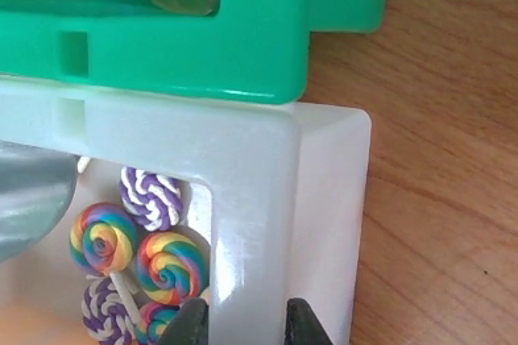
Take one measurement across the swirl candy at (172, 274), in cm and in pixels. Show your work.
Actual span ≈ 2.3 cm
Endpoints: (172, 233), (172, 304)
Span in the image = 304 - 233 = 71 px
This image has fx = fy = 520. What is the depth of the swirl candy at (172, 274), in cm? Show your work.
Depth = focal length × actual span / span in the image = 520 × 2.3 / 71 = 16.8 cm
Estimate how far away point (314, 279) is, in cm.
10.8
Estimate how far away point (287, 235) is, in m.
0.070
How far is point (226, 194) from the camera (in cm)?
7.0
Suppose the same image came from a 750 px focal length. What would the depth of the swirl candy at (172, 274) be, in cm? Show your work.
Depth = focal length × actual span / span in the image = 750 × 2.3 / 71 = 24.3 cm
